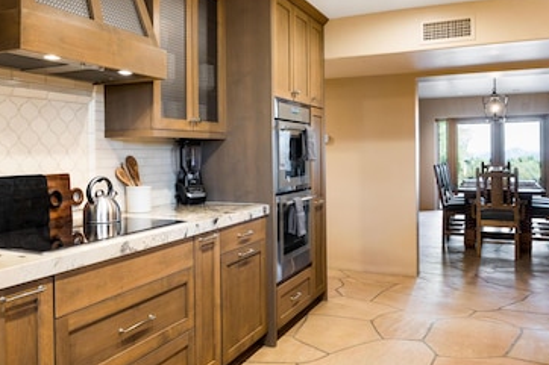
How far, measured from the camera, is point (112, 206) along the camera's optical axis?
2415mm

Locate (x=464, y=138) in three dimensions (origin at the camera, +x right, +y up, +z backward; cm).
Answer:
(387, 92, -1079)

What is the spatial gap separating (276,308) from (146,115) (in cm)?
151

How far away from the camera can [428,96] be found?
1009 centimetres

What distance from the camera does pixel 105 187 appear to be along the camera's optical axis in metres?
2.78

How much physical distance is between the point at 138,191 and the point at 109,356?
1.08 meters

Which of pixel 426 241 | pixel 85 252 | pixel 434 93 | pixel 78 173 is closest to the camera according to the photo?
pixel 85 252

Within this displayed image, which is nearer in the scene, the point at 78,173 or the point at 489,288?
the point at 78,173

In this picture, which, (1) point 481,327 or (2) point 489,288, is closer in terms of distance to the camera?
(1) point 481,327

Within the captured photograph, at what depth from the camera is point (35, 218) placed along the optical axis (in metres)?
2.29

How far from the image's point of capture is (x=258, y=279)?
316 cm

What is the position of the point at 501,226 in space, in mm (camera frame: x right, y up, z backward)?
(2571, -491, -6101)

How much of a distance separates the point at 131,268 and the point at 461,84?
7239 mm

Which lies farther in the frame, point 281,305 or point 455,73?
point 455,73

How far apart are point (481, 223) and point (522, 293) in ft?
5.28

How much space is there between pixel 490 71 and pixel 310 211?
7.76ft

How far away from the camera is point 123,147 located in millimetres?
2934

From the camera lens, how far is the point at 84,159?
104 inches

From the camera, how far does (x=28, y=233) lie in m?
2.09

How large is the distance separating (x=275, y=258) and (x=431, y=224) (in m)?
6.33

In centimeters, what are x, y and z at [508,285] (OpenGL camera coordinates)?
(212, -93, -490)

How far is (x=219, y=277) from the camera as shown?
2.68 metres

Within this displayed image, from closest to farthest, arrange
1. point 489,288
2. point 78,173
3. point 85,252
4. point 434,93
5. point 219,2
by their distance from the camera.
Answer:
1. point 85,252
2. point 78,173
3. point 219,2
4. point 489,288
5. point 434,93
